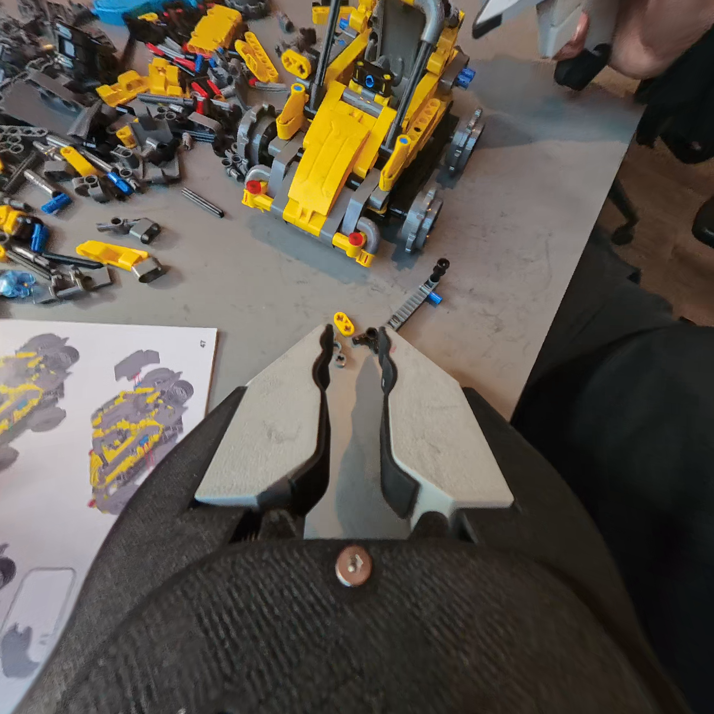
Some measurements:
What's the z-distance of the black connector at (365, 338) from the camera?
[1] 0.34 meters
[2] 0.17 meters
[3] 0.09 meters
Answer:
[2] 0.17 meters
The grey toothed bar at (409, 305) is how far from the camera?
[1] 0.53 meters
[2] 0.11 meters
[3] 0.31 meters
[4] 0.18 meters
Answer:
[4] 0.18 meters
What's the z-distance of the grey table at (270, 286) from the camera?
[1] 0.18 meters
[2] 0.10 meters
[3] 0.32 meters
[4] 0.06 meters
Answer:
[1] 0.18 meters
hey which is further back, the open instruction booklet at (96, 425) or the point at (697, 31)
[1] the point at (697, 31)
[2] the open instruction booklet at (96, 425)
Answer:
[1] the point at (697, 31)
